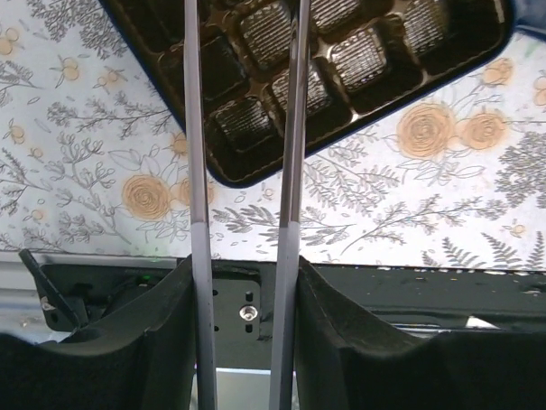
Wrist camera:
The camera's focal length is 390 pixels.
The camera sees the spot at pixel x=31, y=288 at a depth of 34.1cm.
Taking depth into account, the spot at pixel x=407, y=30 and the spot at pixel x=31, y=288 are 36.4cm apart.
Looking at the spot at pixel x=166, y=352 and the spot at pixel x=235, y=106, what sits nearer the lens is the spot at pixel x=166, y=352.
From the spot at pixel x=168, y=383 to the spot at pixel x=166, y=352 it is 0.8cm.
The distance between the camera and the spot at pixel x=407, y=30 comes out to 21.8cm.
